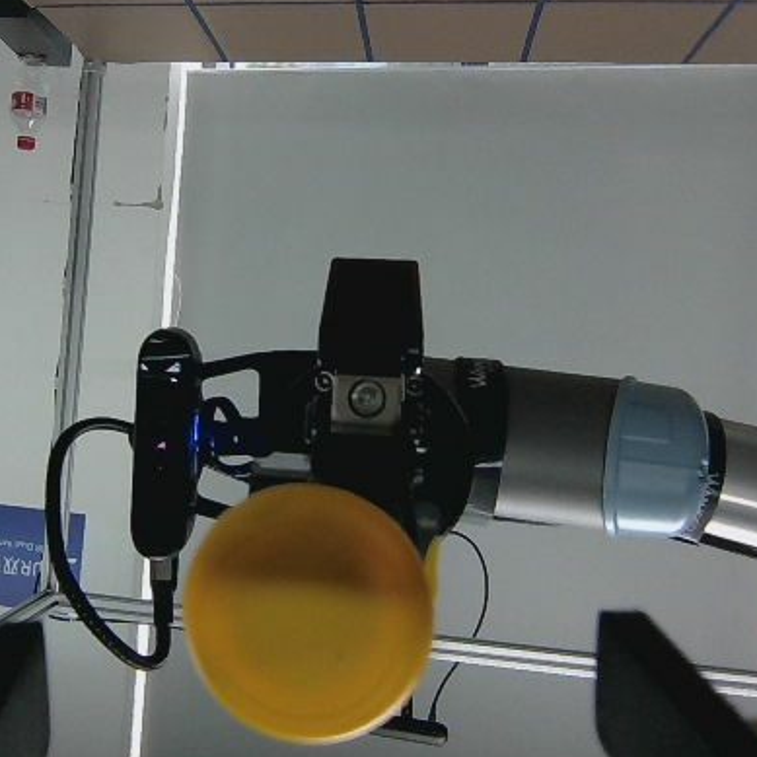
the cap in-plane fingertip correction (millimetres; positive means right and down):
(-2, -7)
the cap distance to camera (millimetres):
154
